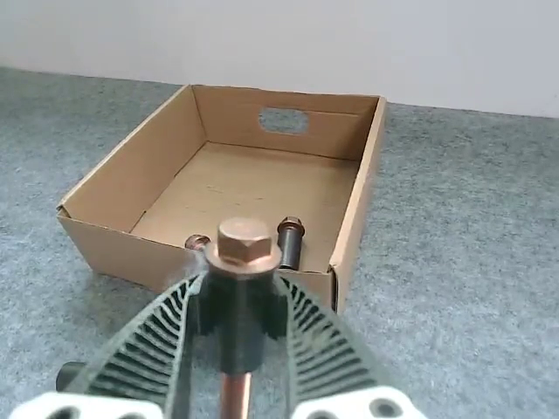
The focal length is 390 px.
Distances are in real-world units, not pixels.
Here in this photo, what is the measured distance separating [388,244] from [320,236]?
0.051 meters

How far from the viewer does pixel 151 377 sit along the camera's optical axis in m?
0.082

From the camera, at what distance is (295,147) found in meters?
0.389

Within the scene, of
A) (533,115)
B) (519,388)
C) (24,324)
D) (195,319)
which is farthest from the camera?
(533,115)

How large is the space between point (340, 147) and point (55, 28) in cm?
45.0

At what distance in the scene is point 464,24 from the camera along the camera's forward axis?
0.389m

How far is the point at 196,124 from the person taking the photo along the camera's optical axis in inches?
15.81

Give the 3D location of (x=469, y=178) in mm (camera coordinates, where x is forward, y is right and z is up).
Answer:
(355, 165, 28)

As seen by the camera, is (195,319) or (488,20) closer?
(195,319)

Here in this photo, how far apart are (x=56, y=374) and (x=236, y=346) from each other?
0.188 m

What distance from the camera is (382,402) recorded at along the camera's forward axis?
2.99 inches

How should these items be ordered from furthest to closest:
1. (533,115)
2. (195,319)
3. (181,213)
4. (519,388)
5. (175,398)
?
1. (533,115)
2. (181,213)
3. (519,388)
4. (195,319)
5. (175,398)

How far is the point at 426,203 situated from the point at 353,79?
19.8 cm

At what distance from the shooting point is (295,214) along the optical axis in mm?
332

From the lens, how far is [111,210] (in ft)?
0.993

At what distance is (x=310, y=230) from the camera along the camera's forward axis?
1.036ft

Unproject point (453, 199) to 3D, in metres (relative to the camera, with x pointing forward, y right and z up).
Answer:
(0.334, 0.142, 0.009)

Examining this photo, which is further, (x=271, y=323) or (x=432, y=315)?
(x=432, y=315)

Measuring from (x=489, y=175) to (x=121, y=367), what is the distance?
354 mm

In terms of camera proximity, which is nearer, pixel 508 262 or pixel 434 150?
pixel 508 262

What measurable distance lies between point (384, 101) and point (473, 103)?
166 mm

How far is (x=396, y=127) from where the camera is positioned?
0.431 meters

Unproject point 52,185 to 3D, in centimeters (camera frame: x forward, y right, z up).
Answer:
(38.9, -22.8, 2.4)
